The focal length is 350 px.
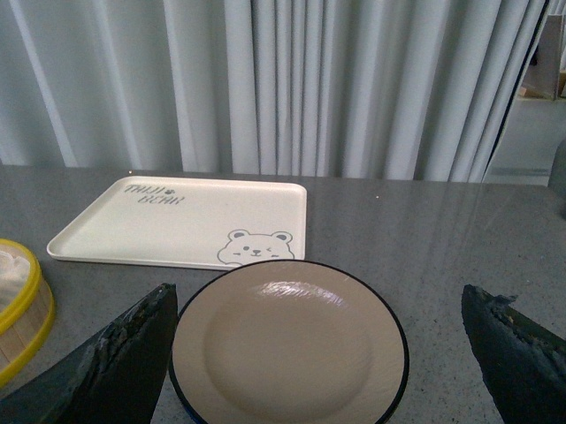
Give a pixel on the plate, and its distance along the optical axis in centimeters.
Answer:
(287,349), 36.0 centimeters

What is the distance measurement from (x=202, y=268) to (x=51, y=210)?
33.9 cm

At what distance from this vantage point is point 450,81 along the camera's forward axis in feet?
2.128

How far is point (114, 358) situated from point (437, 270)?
49.0cm

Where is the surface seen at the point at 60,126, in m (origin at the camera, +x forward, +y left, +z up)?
(0.712, 0.455, 0.183)

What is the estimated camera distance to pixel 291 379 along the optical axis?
13.02 inches

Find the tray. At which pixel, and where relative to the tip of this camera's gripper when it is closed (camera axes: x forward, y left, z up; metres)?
(167, 225), offset (0.475, 0.197, 0.007)

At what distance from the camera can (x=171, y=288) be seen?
97 mm

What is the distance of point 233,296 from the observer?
396 mm

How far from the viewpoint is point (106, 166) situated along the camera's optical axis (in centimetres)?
80.0

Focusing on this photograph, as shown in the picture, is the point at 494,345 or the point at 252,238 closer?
the point at 494,345

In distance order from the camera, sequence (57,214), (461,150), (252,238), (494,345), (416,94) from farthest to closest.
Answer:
(461,150)
(416,94)
(57,214)
(252,238)
(494,345)

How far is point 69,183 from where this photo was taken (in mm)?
718

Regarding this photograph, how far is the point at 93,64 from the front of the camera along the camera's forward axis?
678 millimetres

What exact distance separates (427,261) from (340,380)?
25.2 centimetres

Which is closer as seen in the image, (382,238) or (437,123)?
(382,238)

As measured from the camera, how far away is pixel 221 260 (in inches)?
19.59

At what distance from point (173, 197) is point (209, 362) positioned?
0.400 m

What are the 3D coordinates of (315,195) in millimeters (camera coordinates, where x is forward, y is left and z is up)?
(689, -62, 40)
